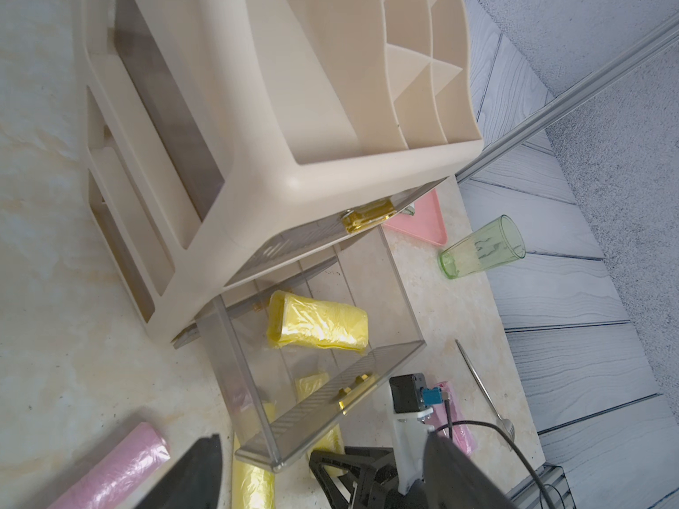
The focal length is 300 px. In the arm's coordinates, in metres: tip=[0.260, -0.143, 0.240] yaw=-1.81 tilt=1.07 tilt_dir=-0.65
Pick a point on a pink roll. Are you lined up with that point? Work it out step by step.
Pink roll: at (89, 500)
Spot straight below the gripper: (162, 439)
Offset right in the image ≈ -0.045 m
Offset up in the image ≈ -0.035 m
Image right, in the arm's axes = (cos(yaw), sin(yaw)) = (cos(-1.81), sin(-1.81)) = (-0.237, -0.972)
Image up, in the arm's axes = (-sin(yaw), cos(yaw)) = (0.972, -0.237)
Move = offset right * image right + offset up * image up = -0.045 * (-0.237, -0.972) + (-0.035) * (0.972, -0.237) = (-0.023, 0.052) m
Target = tip + move = (0.260, -0.143) + (-0.023, 0.052) = (0.237, -0.091) m
Distance to move = sqrt((-0.023)^2 + 0.052^2) = 0.057 m
Lined up (within 0.02 m)? 0.057 >= 0.02, so no
